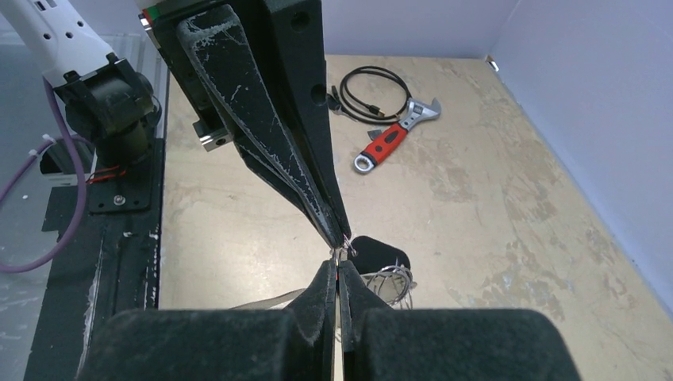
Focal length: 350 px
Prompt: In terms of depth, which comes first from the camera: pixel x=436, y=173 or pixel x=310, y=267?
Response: pixel x=310, y=267

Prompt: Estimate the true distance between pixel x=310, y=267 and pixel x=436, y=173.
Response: roughly 27.9 centimetres

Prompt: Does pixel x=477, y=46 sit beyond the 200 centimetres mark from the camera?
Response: no

